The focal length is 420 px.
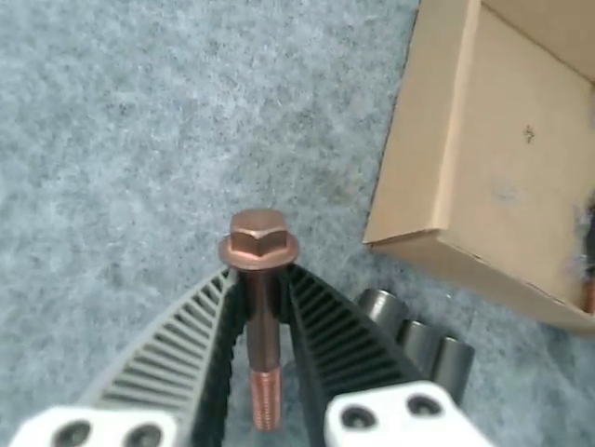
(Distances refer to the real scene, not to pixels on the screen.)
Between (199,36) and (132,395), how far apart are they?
173mm

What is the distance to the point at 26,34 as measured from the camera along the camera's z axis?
0.583 feet

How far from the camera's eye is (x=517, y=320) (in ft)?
0.725

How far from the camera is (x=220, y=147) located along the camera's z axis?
0.197m

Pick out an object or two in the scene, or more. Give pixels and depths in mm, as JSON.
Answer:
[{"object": "copper bolt", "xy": [264, 313], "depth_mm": 123}]

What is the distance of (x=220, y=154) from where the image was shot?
197 millimetres

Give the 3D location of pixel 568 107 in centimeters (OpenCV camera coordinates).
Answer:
(18.3, -7.6, 27.8)

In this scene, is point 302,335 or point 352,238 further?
point 352,238

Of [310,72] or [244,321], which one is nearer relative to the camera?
[244,321]

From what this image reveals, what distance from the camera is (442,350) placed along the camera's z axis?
0.624ft

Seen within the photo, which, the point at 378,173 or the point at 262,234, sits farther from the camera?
the point at 378,173

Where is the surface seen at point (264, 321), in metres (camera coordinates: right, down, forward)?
(-0.008, 0.029, 0.124)

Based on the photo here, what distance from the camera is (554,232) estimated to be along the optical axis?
26.2 cm

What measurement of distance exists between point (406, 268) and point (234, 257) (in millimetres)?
114

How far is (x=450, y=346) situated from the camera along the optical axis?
190mm

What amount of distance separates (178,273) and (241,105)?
0.085 metres

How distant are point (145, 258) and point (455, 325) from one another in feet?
0.492

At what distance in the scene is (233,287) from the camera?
113mm
